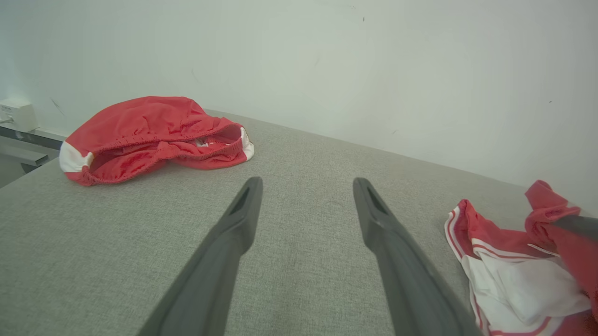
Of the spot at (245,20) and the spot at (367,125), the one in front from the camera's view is the spot at (245,20).
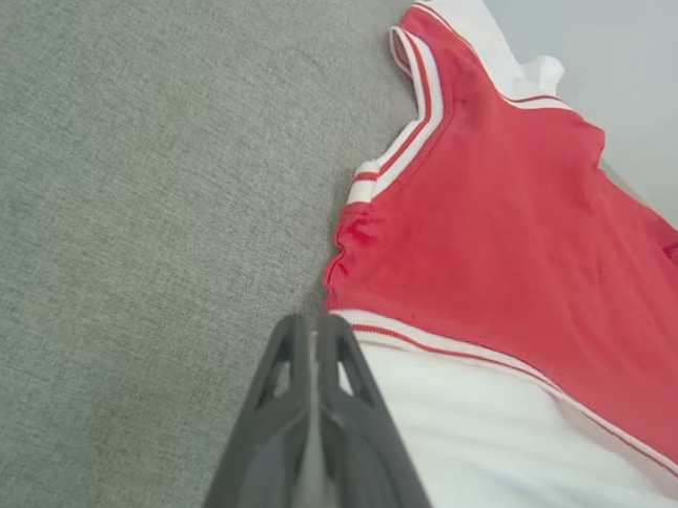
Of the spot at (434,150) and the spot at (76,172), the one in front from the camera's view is the spot at (76,172).
